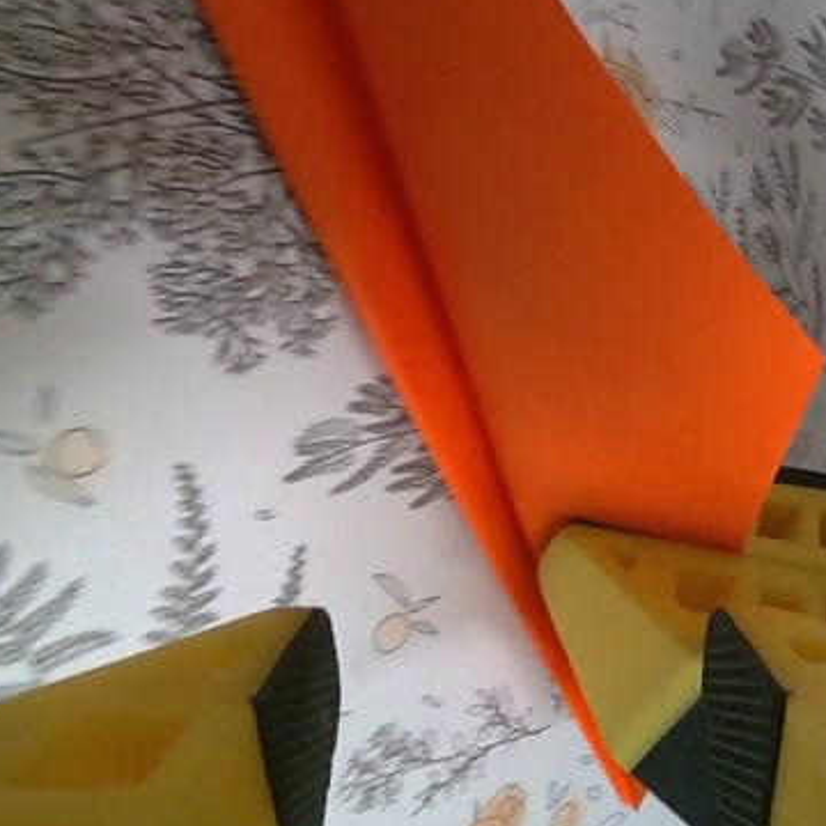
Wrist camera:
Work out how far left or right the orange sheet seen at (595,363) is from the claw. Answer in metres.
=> right 0.012
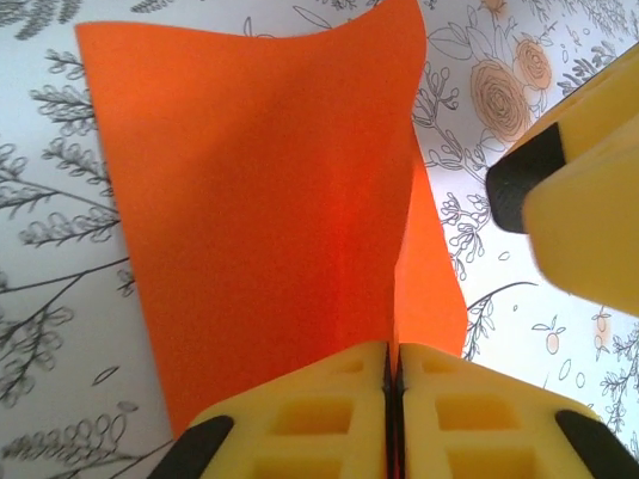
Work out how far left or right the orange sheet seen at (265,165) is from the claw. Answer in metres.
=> left 0.034
